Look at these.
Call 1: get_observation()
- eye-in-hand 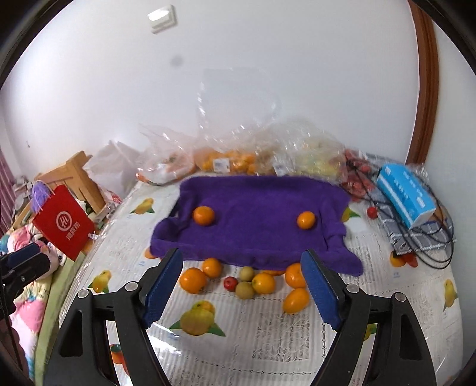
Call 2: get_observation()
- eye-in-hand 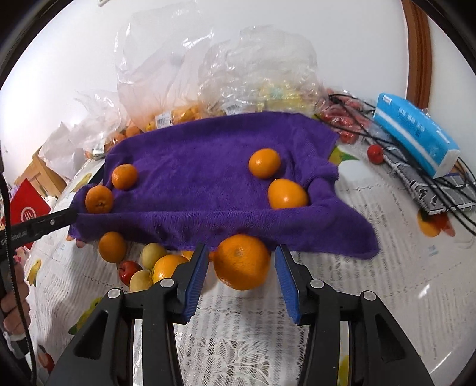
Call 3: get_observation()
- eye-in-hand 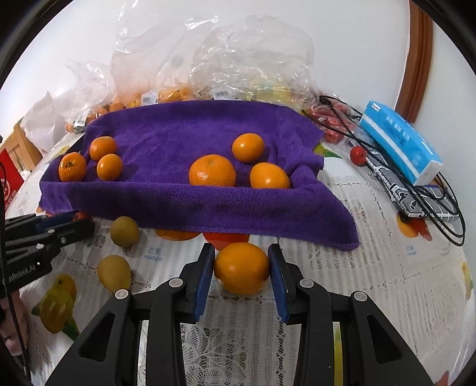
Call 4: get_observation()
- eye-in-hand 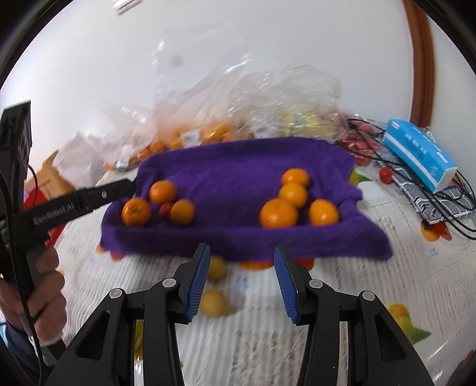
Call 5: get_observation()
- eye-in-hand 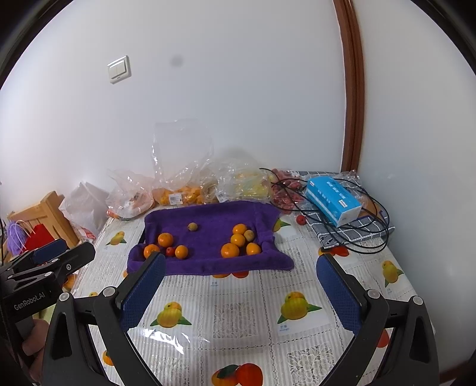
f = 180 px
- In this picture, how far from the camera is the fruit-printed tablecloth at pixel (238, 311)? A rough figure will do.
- 30 centimeters
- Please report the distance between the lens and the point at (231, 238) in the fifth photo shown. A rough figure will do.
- 42 centimeters
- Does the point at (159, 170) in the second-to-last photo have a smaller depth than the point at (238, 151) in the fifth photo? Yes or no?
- yes
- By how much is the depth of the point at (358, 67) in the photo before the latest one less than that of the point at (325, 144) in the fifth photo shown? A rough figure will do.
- 32 centimeters
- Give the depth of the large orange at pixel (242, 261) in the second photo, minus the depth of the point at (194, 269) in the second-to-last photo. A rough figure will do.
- 3 centimeters
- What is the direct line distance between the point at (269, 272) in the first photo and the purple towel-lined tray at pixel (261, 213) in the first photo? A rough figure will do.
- 13 centimeters
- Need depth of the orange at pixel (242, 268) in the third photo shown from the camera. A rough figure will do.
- 10 centimeters
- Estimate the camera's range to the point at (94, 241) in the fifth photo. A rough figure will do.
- 63 centimeters
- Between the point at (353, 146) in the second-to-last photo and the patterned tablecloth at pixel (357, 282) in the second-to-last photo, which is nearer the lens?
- the patterned tablecloth at pixel (357, 282) in the second-to-last photo
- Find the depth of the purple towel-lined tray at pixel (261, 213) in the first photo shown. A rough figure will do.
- 38 centimeters
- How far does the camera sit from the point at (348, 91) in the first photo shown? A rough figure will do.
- 38 centimeters
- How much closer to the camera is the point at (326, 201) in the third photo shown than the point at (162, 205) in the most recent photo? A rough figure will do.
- 49 centimeters
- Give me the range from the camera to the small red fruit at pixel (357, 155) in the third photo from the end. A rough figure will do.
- 21 centimeters
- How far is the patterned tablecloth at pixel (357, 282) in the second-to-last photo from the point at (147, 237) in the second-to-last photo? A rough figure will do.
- 23 centimeters
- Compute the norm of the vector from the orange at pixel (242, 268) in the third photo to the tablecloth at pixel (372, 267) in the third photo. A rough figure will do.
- 12 centimeters
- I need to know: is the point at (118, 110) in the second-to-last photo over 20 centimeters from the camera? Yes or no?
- yes
